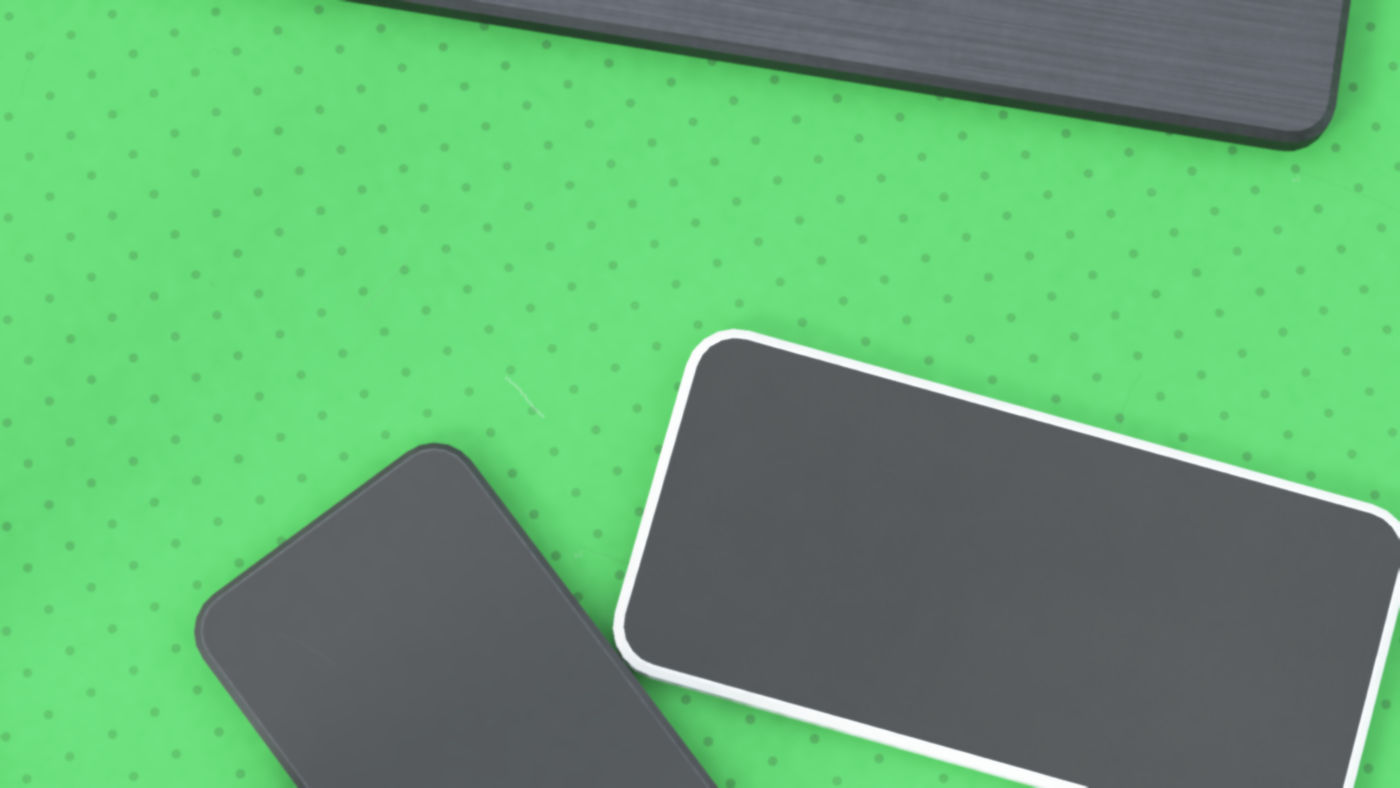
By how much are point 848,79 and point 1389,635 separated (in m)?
0.163

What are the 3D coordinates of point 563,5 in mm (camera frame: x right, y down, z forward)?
(-29, -82, 918)

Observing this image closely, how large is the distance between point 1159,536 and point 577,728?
12.7cm

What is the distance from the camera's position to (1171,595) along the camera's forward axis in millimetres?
900

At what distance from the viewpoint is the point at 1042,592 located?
2.953 ft

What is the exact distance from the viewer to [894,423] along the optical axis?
2.973 ft

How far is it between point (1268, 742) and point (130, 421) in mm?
246

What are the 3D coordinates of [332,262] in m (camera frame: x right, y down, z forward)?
(-0.078, -0.028, 0.920)

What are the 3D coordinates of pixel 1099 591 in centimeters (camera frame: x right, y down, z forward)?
(8.3, 4.1, 90.0)

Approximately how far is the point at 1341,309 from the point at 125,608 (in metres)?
0.263

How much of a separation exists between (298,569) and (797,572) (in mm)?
103

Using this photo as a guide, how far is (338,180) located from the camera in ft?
3.030

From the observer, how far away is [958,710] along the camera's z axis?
0.895 meters

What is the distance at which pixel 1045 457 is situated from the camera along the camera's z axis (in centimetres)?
90.5

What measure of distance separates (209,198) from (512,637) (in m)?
0.115

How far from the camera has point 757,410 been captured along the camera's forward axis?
90.7cm

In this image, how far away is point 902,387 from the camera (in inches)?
35.74

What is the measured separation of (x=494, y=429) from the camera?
2.998 feet
